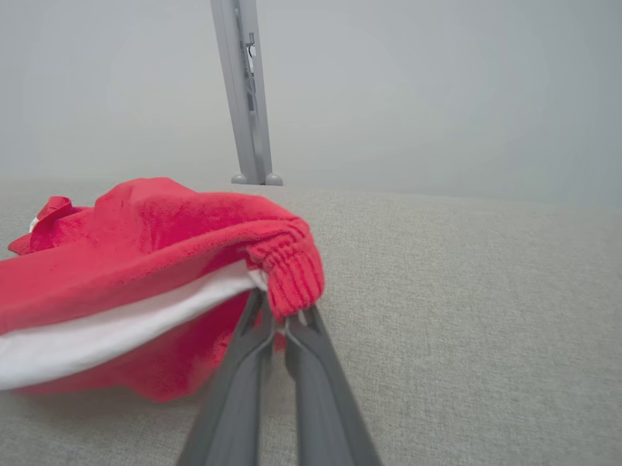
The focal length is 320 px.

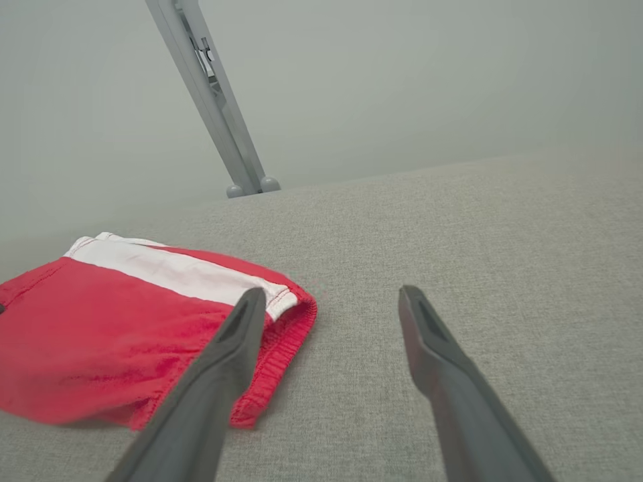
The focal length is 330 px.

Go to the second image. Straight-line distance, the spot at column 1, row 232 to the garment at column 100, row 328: 0.94m.
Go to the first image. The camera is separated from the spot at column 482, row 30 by 0.48m.
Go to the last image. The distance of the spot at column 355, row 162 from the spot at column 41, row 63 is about 0.59m.
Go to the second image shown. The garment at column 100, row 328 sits 0.24m from the camera.
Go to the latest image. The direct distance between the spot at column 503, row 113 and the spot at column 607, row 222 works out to 0.38m.
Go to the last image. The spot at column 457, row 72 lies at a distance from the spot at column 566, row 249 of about 0.40m.
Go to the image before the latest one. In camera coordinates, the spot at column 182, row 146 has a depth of 0.67m.
